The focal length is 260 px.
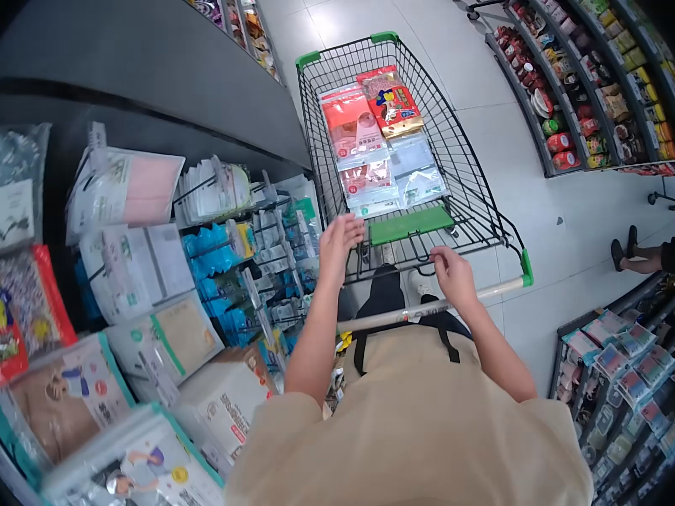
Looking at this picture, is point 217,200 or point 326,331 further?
point 217,200

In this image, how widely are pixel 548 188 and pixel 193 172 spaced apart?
74.35 inches

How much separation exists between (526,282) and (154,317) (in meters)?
0.864

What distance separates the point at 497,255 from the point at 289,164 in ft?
4.203

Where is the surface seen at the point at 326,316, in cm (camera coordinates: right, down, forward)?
(-2.0, 12.2, 48.7)

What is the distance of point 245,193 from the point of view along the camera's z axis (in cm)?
81.3

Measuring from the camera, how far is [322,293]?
49.4 centimetres

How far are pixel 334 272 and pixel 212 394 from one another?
0.372m

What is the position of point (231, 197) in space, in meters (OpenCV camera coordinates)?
(-0.327, -0.173, 0.743)

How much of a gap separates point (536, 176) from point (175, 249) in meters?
1.900

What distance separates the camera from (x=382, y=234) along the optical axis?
2.715 feet

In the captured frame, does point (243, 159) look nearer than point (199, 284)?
No

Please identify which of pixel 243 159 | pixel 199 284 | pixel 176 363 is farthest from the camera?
pixel 243 159

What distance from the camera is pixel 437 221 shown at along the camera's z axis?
0.761 meters

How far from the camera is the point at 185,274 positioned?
558 millimetres

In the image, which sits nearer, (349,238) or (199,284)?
(349,238)

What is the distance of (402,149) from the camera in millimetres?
924

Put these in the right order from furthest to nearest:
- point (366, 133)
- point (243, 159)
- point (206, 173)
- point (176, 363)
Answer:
1. point (366, 133)
2. point (243, 159)
3. point (206, 173)
4. point (176, 363)

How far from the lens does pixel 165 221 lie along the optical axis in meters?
0.576

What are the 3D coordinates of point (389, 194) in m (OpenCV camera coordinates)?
(0.207, -0.232, 0.990)

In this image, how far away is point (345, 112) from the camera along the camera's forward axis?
895 mm

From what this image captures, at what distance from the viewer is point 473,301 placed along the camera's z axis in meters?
0.434

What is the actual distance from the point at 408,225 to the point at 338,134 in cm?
44.5
